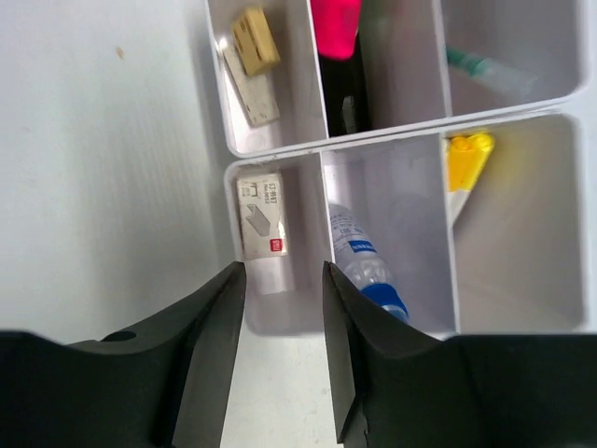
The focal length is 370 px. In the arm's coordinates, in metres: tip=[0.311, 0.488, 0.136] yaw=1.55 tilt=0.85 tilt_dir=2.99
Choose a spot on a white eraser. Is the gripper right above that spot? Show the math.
White eraser: at (261, 217)
Where the gripper would land: (266, 245)
Offset right in the picture ≈ -0.004 m
Offset up in the picture ≈ 0.019 m
Picture right, in the arm's axes = (cos(yaw), sin(yaw)) = (cos(1.55), sin(1.55)) = (0.021, 1.000)
Picture up, in the arm's axes = (-sin(yaw), cos(yaw)) = (-1.000, 0.021)
Move = offset right × picture right + offset up × picture up = -0.004 × (0.021, 1.000) + 0.019 × (-1.000, 0.021) = (-0.019, -0.004) m
Target = tip + move = (0.311, 0.488) + (-0.019, -0.004) = (0.292, 0.484) m
Distance to move = √((-0.019)² + (-0.004)²) = 0.019 m
Lined up (within 0.02 m)? 0.019 < 0.02, so yes
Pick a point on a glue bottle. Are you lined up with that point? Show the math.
Glue bottle: at (359, 252)
Where the gripper would land: (266, 245)
Offset right in the picture ≈ 0.046 m
Offset up in the picture ≈ 0.002 m
Picture right, in the arm's axes = (cos(yaw), sin(yaw)) = (cos(1.55), sin(1.55)) = (0.021, 1.000)
Picture up, in the arm's axes = (-sin(yaw), cos(yaw)) = (-1.000, 0.021)
Move = offset right × picture right + offset up × picture up = 0.046 × (0.021, 1.000) + 0.002 × (-1.000, 0.021) = (-0.001, 0.046) m
Target = tip + move = (0.311, 0.488) + (-0.001, 0.046) = (0.310, 0.534) m
Distance to move = √((-0.001)² + 0.046²) = 0.046 m
Lined up (within 0.02 m)? 0.046 ≥ 0.02, so no
